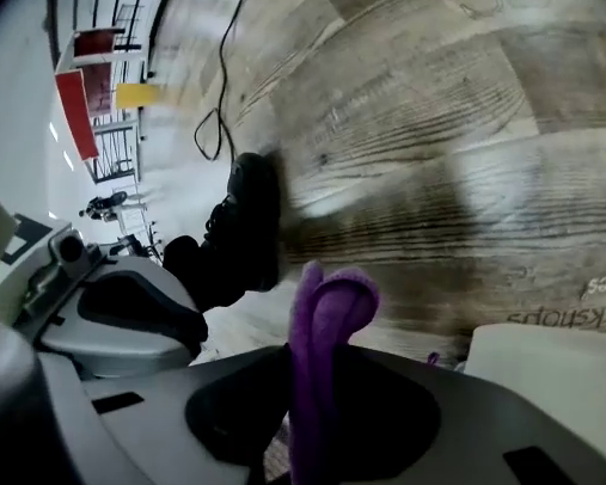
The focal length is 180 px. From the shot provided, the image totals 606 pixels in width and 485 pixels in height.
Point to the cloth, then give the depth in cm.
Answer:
(323, 333), 9.1 cm

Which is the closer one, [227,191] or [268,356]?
[268,356]

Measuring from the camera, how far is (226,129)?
0.364 m

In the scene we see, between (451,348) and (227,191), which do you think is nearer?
(451,348)

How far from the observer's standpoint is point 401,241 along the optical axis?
18.5 centimetres

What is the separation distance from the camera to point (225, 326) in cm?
94.3

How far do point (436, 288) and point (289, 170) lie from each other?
255 millimetres

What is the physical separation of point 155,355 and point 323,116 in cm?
27.2

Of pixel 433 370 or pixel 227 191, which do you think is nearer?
pixel 433 370

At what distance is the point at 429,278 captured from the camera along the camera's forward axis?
0.170m

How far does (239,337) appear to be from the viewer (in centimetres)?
79.3

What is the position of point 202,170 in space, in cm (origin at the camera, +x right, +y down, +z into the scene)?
(-30.8, -22.5, 50.9)

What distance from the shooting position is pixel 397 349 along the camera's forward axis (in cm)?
21.7

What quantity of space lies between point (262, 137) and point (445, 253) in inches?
12.57

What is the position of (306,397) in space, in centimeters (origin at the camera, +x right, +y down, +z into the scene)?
(0.1, 8.6, 8.1)

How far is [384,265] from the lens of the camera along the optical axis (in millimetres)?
206

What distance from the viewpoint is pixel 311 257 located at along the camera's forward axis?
0.958 feet

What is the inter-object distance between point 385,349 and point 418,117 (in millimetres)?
299
